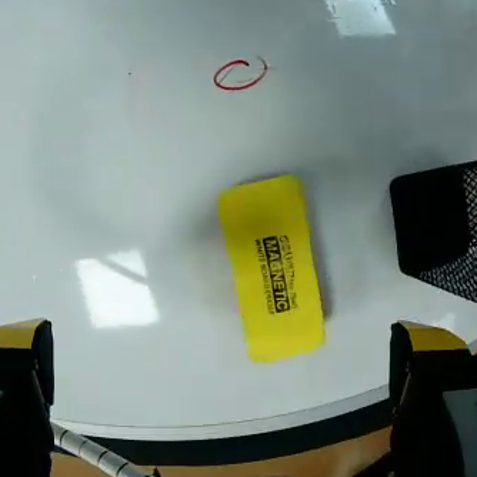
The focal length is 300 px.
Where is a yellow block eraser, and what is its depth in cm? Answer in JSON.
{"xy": [263, 214], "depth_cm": 16.8}
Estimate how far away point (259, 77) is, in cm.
19.6
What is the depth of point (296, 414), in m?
0.19
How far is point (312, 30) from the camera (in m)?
0.20
